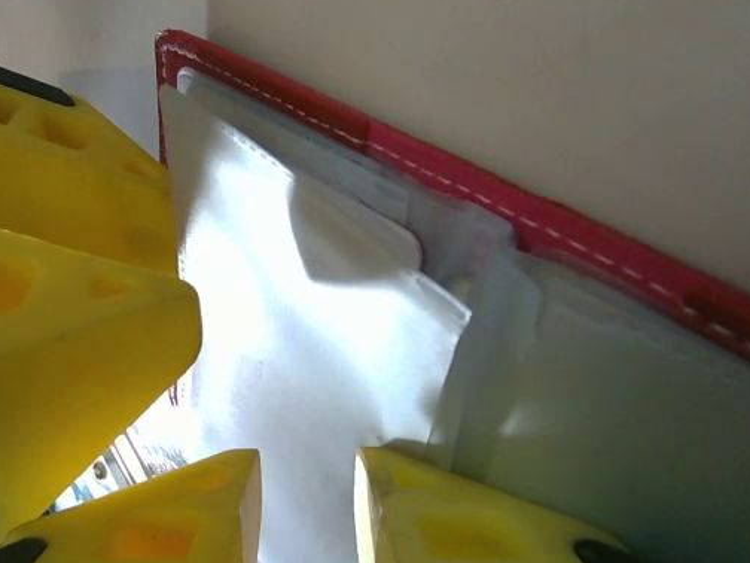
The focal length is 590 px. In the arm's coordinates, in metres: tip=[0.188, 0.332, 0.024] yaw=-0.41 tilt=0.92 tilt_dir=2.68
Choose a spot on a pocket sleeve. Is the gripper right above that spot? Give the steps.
Pocket sleeve: pixel (319, 328)
Spot straight below the gripper: (348, 456)
Error right in the image ≈ -0.007 m
Error up in the image ≈ 0.022 m
Image right, in the arm's axes = (cos(yaw), sin(yaw)) = (cos(-0.41), sin(-0.41)) = (0.917, -0.399)
Image up, in the arm's axes = (-sin(yaw), cos(yaw)) = (0.399, 0.917)
Move = error right × image right + error up × image up = -0.007 × (0.917, -0.399) + 0.022 × (0.399, 0.917) = (0.002, 0.023) m
Target = tip + move = (0.188, 0.332) + (0.002, 0.023) = (0.190, 0.355) m
Distance to move = √(0.002² + 0.023²) = 0.023 m
Lined up (within 0.02 m)? 0.023 ≥ 0.02, so no
